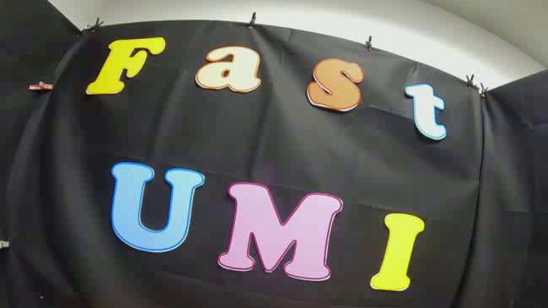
Query: From where the camera sits, does the spot at pixel x=162, y=301 lie nearer than the spot at pixel x=452, y=211?
Result: Yep
Query: dist the spot at pixel x=452, y=211 to the spot at pixel x=318, y=21 in centimeters? Leave out the unit.
Result: 105.1
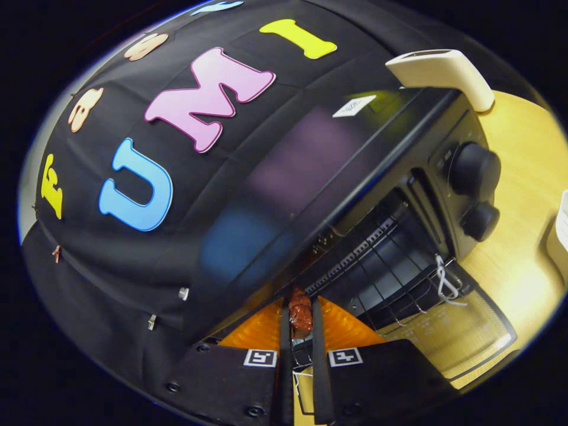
Query: From where the camera sits, does the spot at pixel x=201, y=115 lie nearer than the spot at pixel x=165, y=232?
Result: Yep
Query: dist the spot at pixel x=180, y=227 to the spot at pixel x=147, y=142 in centimeters? Leave out the unit.
Result: 36.3
